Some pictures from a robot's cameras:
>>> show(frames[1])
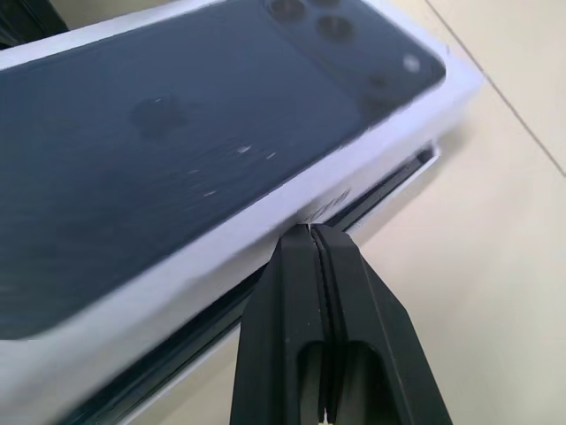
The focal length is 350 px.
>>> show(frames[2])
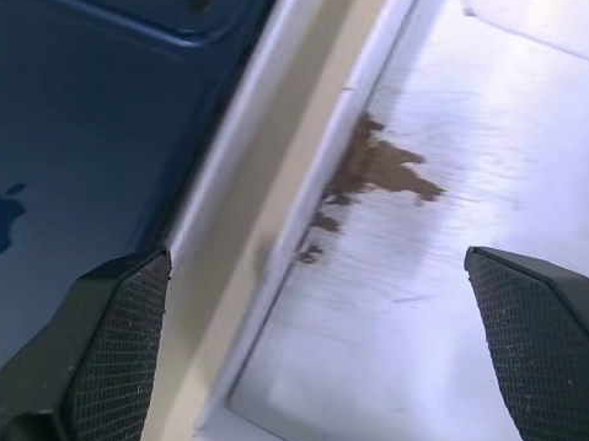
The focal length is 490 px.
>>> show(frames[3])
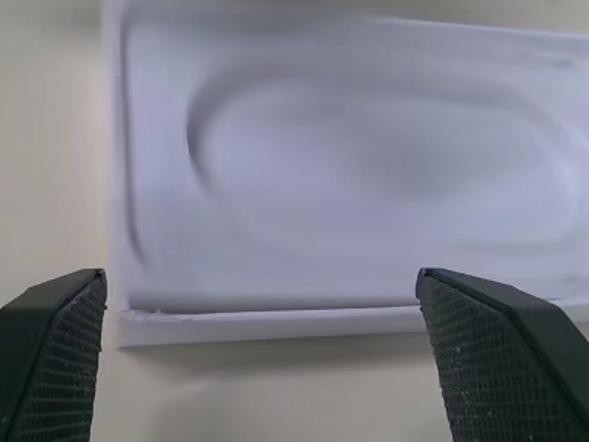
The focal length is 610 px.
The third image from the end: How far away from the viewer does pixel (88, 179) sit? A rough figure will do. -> 0.08 m.
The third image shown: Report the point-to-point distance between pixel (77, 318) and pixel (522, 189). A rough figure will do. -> 0.16 m.
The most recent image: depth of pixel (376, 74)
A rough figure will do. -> 0.20 m.
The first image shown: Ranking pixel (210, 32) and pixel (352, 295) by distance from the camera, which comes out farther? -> Pixel (210, 32).
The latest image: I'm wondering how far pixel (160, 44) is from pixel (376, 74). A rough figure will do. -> 0.07 m.
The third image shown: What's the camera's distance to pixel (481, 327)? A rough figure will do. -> 0.08 m.
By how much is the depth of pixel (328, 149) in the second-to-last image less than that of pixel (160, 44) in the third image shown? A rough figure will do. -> 0.04 m.
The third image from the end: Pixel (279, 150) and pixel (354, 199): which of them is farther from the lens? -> Pixel (354, 199).
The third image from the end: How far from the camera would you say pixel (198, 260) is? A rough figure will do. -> 0.08 m.
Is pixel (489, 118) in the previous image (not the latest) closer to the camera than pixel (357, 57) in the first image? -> No.
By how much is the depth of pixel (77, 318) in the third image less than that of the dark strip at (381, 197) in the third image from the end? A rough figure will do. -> 0.05 m.
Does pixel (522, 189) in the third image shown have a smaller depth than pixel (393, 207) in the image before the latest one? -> No.
